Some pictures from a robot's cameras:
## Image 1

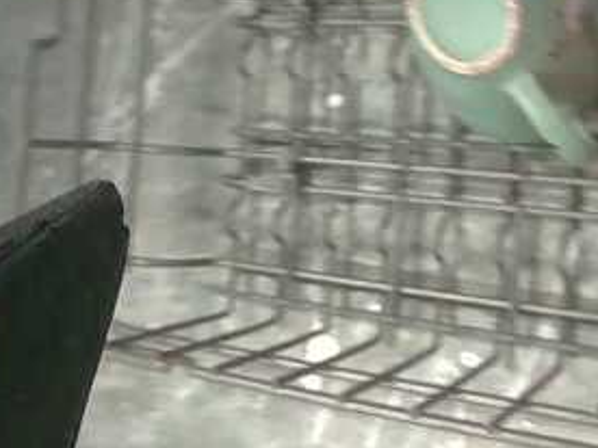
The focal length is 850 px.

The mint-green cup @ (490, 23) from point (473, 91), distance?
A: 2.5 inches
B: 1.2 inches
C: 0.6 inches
B

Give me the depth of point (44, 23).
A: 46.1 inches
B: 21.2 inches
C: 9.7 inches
B

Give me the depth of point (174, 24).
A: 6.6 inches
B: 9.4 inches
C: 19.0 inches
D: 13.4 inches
C

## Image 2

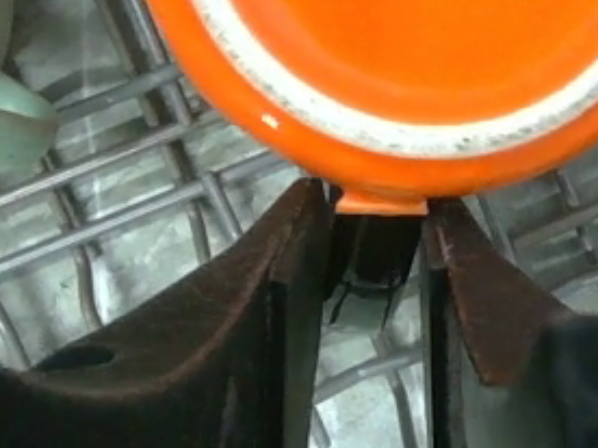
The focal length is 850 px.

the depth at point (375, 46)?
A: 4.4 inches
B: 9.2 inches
A

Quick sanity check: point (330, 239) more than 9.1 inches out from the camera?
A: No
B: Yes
A

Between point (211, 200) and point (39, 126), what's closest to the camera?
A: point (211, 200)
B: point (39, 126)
B

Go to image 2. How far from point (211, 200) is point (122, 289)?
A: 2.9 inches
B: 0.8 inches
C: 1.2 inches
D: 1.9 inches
C

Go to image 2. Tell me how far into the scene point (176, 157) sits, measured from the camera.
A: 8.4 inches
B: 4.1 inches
A

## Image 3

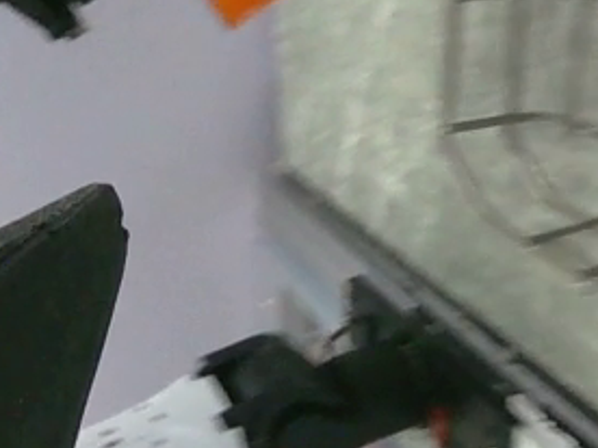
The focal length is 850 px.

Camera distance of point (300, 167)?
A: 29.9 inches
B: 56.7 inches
A

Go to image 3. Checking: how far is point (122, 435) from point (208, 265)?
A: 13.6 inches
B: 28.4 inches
A

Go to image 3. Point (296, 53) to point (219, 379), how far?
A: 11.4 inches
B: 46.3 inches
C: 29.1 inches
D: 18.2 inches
A

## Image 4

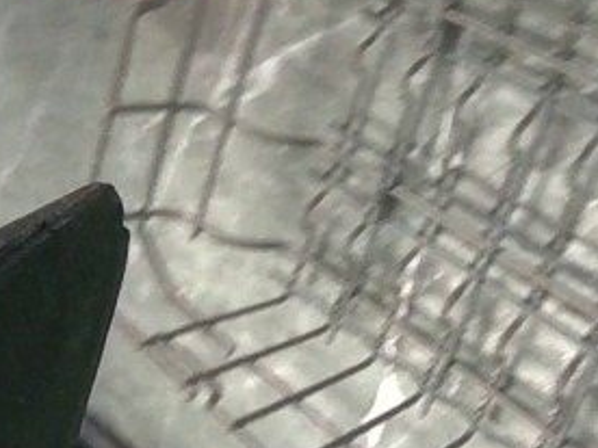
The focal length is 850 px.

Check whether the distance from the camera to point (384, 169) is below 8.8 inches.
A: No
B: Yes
A

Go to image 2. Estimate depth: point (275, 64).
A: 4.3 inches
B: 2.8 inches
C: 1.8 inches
A

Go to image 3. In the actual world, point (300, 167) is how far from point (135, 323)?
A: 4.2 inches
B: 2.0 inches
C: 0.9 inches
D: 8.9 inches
D

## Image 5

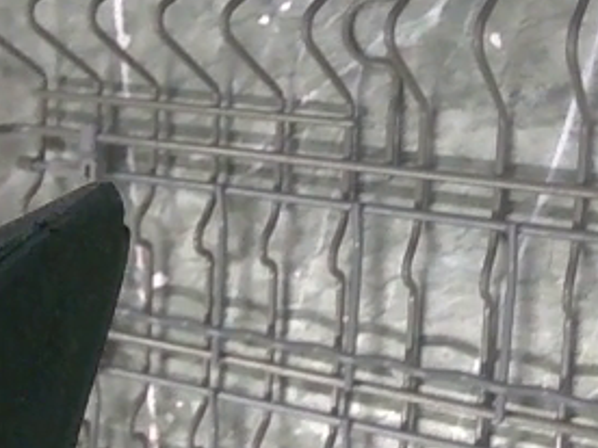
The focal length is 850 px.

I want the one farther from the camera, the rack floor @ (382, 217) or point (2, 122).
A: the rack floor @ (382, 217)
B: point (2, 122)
B

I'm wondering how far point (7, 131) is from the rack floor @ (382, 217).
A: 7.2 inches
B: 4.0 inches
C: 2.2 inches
A

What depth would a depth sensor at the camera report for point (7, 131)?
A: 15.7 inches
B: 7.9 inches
A

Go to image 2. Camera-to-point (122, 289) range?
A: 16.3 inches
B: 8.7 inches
B

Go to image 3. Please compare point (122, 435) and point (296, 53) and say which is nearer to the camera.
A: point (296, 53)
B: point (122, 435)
B

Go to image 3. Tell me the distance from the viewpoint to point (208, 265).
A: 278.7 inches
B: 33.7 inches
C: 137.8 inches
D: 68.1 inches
B

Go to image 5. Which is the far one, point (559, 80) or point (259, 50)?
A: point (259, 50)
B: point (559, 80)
A

